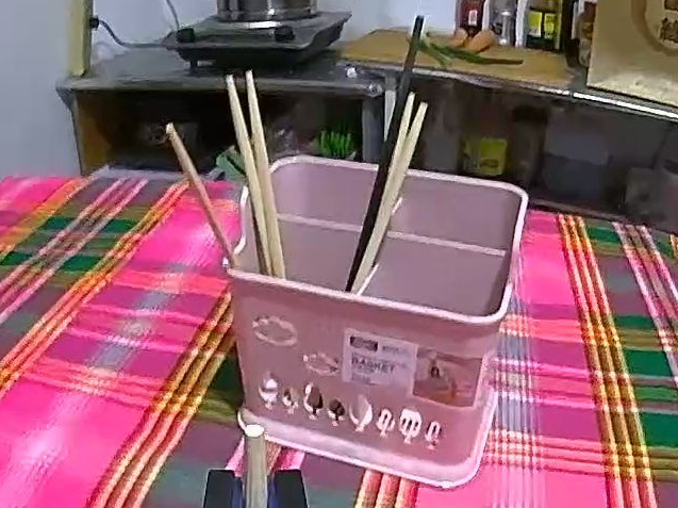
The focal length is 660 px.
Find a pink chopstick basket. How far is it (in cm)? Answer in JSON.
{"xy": [378, 378], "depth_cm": 33.2}
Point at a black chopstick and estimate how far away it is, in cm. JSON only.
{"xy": [401, 119], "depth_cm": 31.1}
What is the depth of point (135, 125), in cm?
156.7
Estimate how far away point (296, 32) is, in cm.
123.6
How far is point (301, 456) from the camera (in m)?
0.374
